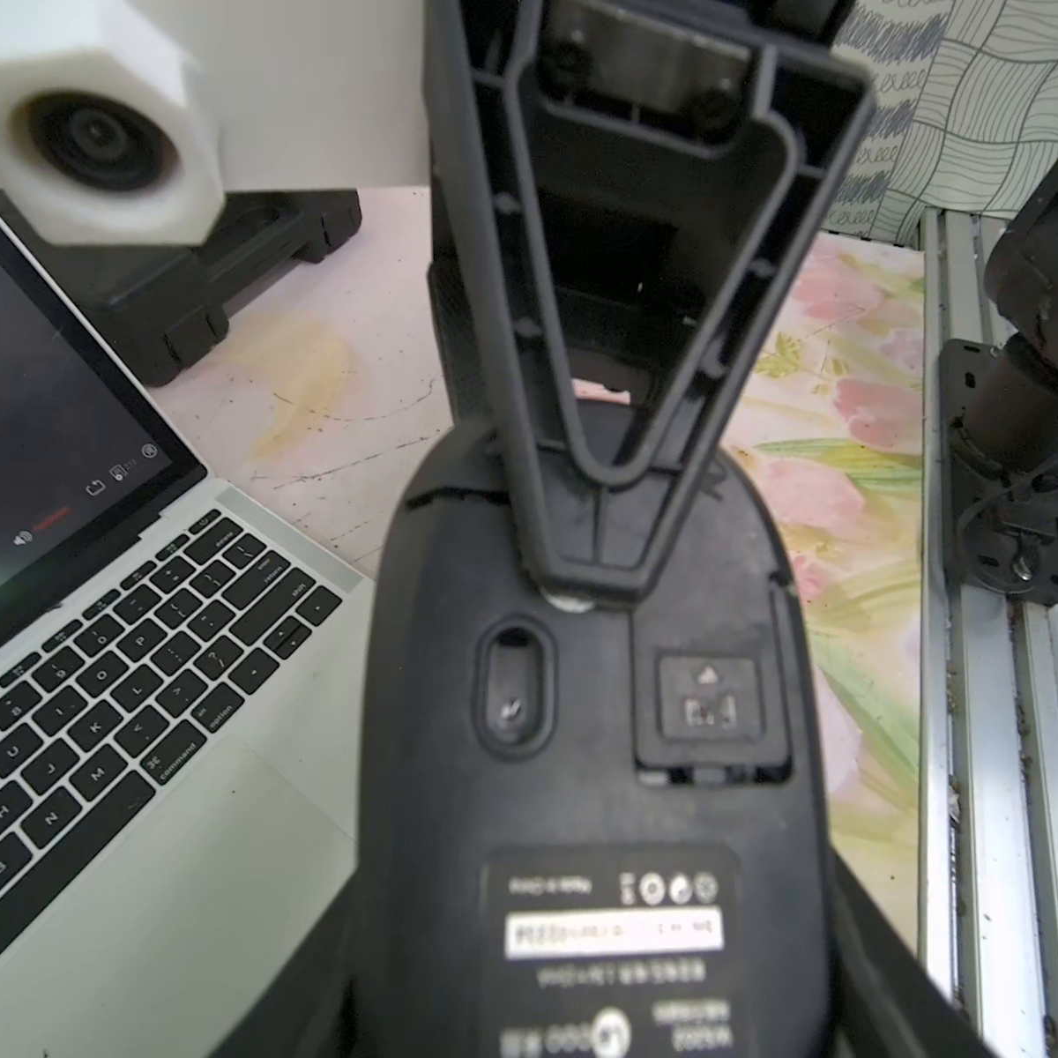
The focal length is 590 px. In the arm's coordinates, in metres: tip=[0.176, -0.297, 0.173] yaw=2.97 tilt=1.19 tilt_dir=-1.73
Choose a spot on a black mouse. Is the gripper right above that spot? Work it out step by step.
Black mouse: pixel (580, 732)
Spot straight below the gripper: (592, 850)
Gap right in the picture ≈ 0.001 m
Gap up in the picture ≈ 0.001 m
Picture right, in the arm's axes = (cos(yaw), sin(yaw)) = (cos(2.97), sin(2.97)) = (-0.985, 0.171)
Picture up, in the arm's axes = (-sin(yaw), cos(yaw)) = (-0.171, -0.985)
Move = gap right × picture right + gap up × picture up = 0.001 × (-0.985, 0.171) + 0.001 × (-0.171, -0.985) = (-0.001, -0.001) m
New position = tip + move = (0.176, -0.297) + (-0.001, -0.001) = (0.175, -0.298) m
Length of the move = √((-0.001)² + (-0.001)²) = 0.001 m
Lined up (within 0.02 m)? 0.001 < 0.02, so yes
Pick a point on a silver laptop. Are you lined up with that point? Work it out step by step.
Silver laptop: pixel (150, 897)
Spot straight below the gripper: (592, 850)
Gap right in the picture ≈ -0.166 m
Gap up in the picture ≈ 0.020 m (measured parallel to the ground, though from here the point appears below the landing spot)
Picture right, in the arm's axes = (cos(yaw), sin(yaw)) = (cos(2.97), sin(2.97)) = (-0.985, 0.171)
Picture up, in the arm's axes = (-sin(yaw), cos(yaw)) = (-0.171, -0.985)
Move = gap right × picture right + gap up × picture up = -0.166 × (-0.985, 0.171) + 0.020 × (-0.171, -0.985) = (0.160, -0.048) m
New position = tip + move = (0.176, -0.297) + (0.160, -0.048) = (0.336, -0.345) m
Length of the move = √(0.160² + (-0.048)²) = 0.167 m
Lined up (within 0.02 m)? 0.167 ≥ 0.02, so no
